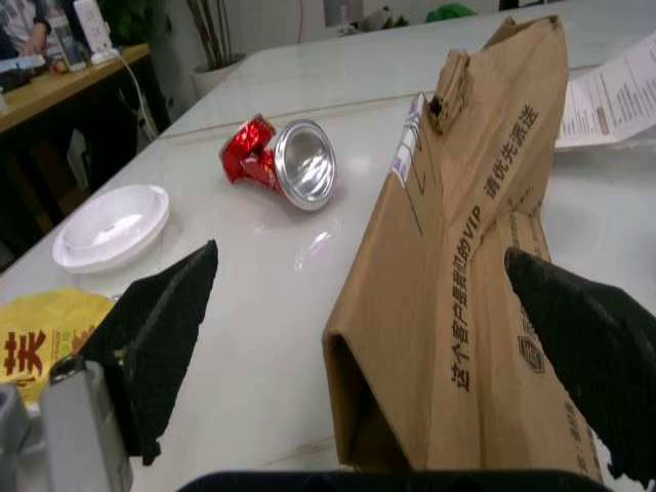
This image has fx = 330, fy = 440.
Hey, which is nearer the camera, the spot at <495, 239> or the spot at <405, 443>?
the spot at <405, 443>
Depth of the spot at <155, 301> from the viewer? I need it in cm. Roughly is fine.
9 centimeters
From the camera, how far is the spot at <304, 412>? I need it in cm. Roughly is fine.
16 centimeters
